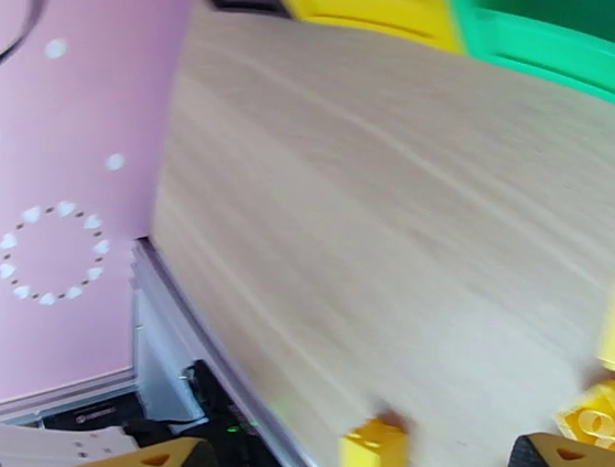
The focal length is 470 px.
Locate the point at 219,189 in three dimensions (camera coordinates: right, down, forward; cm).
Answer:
(-8.1, -4.0, 42.5)

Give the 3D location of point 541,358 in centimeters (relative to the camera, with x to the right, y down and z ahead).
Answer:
(11.7, 6.4, 20.7)

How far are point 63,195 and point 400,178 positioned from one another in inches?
18.15

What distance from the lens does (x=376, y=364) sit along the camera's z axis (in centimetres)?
29.8

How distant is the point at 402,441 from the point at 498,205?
0.555 ft

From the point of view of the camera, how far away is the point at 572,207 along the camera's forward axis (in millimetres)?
186

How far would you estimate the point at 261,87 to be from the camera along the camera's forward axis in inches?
13.97

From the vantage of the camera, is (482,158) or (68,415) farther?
(68,415)

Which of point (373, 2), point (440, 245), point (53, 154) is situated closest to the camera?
point (373, 2)

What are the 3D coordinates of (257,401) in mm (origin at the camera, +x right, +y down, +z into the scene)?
(-52, 165, 437)

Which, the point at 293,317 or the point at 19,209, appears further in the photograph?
the point at 19,209

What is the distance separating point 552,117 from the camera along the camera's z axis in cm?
18.7

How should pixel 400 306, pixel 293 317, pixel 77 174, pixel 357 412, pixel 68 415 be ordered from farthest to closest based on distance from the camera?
pixel 68 415
pixel 77 174
pixel 293 317
pixel 357 412
pixel 400 306

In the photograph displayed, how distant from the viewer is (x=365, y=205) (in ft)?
0.94

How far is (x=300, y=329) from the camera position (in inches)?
14.13

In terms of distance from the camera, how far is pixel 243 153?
38.7cm

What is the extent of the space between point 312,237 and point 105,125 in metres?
0.35

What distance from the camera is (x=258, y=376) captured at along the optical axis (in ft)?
1.39

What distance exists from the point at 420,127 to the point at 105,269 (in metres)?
0.54

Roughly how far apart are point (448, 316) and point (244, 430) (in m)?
0.29

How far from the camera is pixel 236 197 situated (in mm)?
404

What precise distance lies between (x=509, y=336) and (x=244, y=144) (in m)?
0.26

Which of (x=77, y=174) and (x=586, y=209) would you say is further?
(x=77, y=174)
